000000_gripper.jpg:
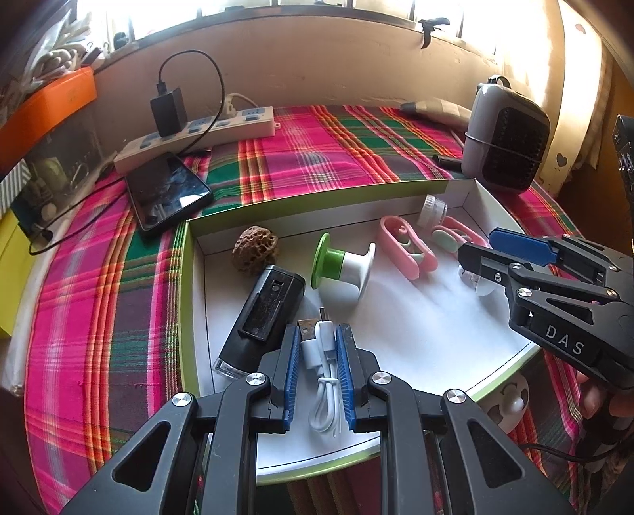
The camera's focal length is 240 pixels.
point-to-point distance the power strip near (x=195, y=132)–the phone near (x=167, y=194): 130 millimeters.
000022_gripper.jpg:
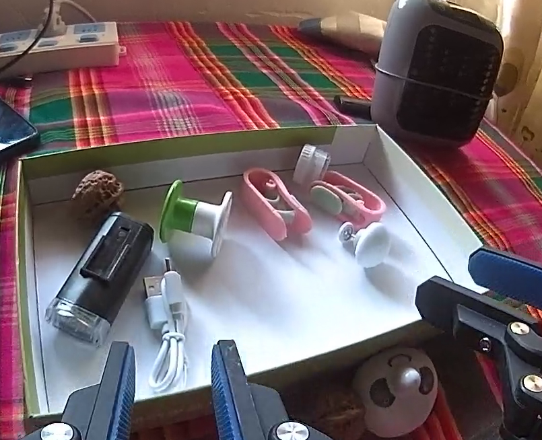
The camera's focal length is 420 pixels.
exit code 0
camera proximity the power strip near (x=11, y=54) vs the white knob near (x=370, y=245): The white knob.
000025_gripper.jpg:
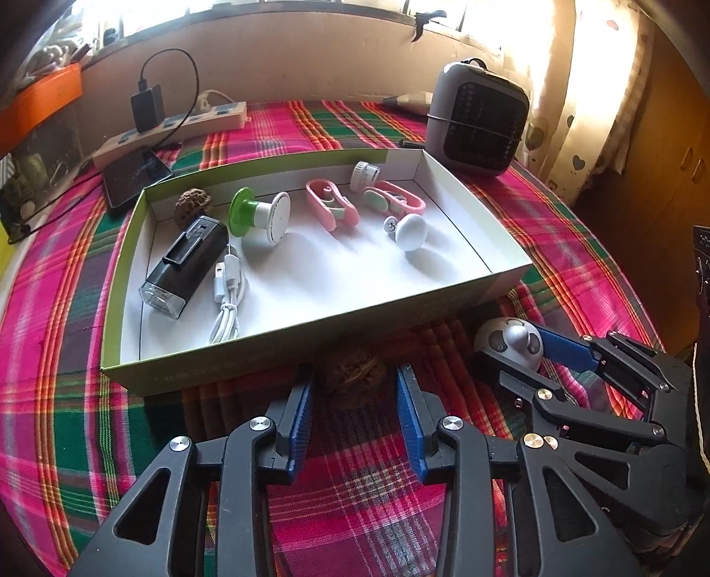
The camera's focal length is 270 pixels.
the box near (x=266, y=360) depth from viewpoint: 115 millimeters.
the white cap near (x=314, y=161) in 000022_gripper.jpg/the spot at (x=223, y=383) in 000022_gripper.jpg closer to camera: The spot at (x=223, y=383) in 000022_gripper.jpg.
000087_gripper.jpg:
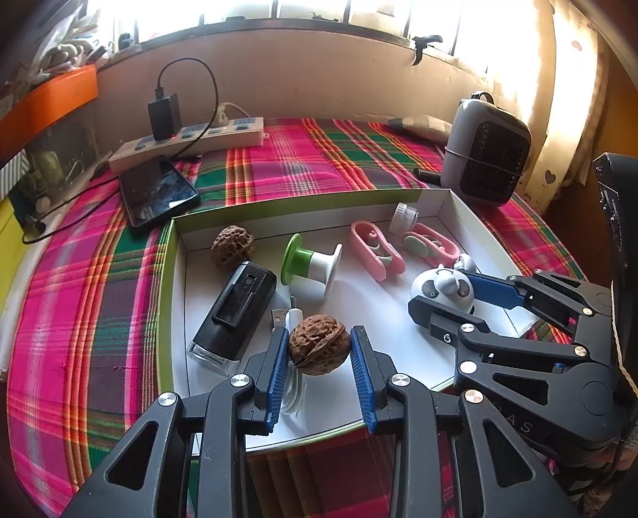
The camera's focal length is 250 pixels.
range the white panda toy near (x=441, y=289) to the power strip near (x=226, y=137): 316 millimeters.
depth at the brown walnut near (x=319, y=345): 106 millimeters.
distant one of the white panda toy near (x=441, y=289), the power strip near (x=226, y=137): The power strip.
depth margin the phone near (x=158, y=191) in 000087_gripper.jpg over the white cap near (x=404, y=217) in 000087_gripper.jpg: 28 millimeters.
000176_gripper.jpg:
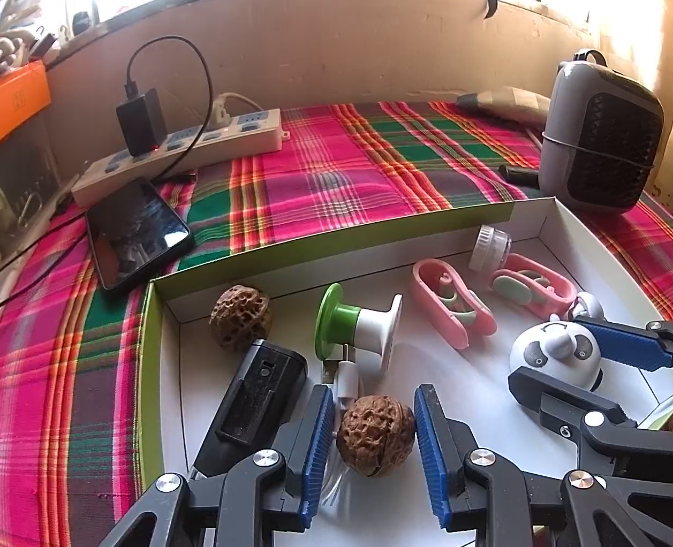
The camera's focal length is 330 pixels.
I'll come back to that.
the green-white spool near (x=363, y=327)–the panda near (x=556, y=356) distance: 86 millimeters.
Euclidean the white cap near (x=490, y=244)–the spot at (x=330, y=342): 98 millimeters.
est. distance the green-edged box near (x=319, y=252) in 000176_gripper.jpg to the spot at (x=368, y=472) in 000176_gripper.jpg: 103 millimeters.
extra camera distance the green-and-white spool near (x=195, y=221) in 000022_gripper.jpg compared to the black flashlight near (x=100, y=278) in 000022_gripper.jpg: 40 millimeters.
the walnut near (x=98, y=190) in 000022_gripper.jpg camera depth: 198 millimeters.
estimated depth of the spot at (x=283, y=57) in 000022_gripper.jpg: 457 millimeters.
